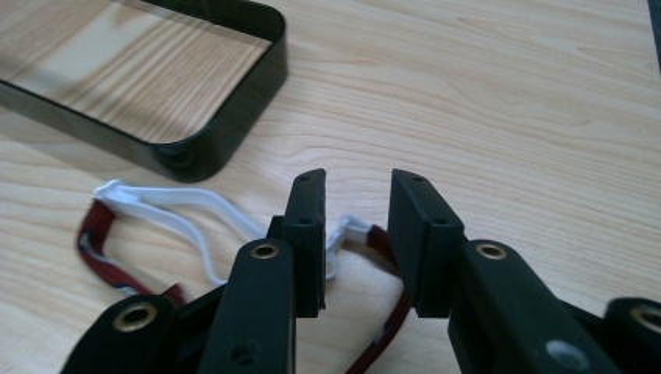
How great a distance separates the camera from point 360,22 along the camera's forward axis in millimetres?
216

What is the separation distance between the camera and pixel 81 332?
12.5 cm

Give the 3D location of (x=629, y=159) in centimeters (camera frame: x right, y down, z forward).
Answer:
(15.0, -1.4, 16.9)

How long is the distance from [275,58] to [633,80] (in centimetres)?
20.7

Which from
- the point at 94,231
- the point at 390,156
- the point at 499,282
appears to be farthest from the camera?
the point at 390,156

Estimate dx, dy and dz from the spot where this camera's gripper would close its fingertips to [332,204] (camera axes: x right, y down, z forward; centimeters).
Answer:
(-0.8, 0.2, 4.1)

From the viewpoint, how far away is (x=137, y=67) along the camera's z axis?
18.1cm

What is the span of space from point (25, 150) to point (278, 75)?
129 mm

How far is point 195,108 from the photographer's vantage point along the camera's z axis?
168mm

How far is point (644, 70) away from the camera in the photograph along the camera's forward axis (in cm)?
20.1

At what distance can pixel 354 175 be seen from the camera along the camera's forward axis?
0.528 feet

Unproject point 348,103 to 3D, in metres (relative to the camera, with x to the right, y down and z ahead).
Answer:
(0.010, -0.045, 0.183)

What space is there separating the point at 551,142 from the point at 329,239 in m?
0.126

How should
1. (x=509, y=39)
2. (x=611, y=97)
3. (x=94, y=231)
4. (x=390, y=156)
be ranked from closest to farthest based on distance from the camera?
1. (x=94, y=231)
2. (x=390, y=156)
3. (x=611, y=97)
4. (x=509, y=39)

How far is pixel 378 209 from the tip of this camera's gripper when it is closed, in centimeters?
4.2

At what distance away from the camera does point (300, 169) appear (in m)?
0.162

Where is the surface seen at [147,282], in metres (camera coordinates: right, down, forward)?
(-0.073, 0.039, 0.135)

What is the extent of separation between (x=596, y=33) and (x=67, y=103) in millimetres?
312

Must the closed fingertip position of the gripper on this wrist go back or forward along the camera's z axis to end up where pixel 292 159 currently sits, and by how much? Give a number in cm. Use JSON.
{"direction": "forward", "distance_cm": 5.2}

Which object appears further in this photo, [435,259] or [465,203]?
[465,203]

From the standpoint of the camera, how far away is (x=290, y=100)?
183mm

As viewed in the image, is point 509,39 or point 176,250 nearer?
point 176,250

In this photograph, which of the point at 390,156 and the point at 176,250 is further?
the point at 390,156

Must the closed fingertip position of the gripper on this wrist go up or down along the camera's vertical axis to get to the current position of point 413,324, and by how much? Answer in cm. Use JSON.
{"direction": "down", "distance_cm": 4.6}

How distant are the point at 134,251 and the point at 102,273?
1.4cm

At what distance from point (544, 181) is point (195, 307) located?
164mm

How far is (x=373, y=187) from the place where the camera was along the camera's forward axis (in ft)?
0.519
